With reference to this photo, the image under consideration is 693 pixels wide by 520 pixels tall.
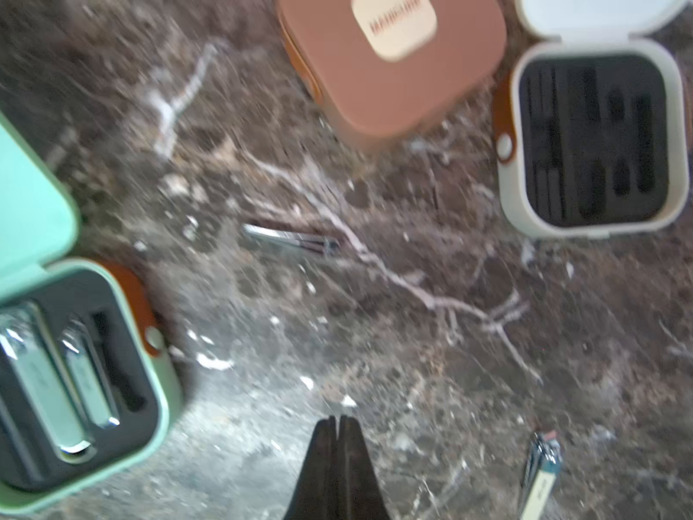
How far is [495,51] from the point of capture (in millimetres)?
168

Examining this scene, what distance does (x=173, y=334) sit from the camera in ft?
0.56

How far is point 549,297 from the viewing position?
7.73 inches

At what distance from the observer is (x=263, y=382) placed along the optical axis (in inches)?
6.92

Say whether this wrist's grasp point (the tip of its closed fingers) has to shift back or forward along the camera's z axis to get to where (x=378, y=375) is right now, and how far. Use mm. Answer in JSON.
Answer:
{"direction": "forward", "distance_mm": 89}

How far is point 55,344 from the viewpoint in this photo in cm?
15.1

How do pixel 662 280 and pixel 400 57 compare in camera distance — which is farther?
pixel 662 280

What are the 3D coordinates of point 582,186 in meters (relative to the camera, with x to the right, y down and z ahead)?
(0.145, -0.042, 0.187)

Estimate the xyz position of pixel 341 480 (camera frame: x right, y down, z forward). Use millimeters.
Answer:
(-1, 48, 67)

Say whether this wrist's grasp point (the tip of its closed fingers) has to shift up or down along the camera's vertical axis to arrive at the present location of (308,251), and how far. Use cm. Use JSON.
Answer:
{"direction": "up", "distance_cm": 5.7}

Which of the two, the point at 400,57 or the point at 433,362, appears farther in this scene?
the point at 433,362

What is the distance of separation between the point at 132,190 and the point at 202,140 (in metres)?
0.05

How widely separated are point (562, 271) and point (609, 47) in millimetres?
129

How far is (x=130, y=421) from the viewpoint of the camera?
6.09 inches

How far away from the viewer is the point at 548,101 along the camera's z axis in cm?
18.5

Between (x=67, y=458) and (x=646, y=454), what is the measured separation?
356 mm

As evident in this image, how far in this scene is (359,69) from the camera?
0.16m

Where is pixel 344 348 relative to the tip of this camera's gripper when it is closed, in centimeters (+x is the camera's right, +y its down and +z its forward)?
(0.2, -0.1, 8.8)

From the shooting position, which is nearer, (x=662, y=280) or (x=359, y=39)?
(x=359, y=39)

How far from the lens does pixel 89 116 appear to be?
171 mm

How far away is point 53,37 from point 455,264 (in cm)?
27.8

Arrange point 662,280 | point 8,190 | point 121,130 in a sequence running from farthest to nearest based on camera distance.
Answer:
1. point 662,280
2. point 121,130
3. point 8,190

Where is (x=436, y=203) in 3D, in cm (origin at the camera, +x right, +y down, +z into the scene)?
(5.7, -3.4, 19.1)

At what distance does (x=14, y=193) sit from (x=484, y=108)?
26.4 cm

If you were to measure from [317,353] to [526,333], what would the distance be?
13.6 centimetres

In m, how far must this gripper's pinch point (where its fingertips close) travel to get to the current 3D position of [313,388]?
0.09

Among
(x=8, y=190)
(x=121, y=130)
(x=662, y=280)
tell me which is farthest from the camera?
(x=662, y=280)
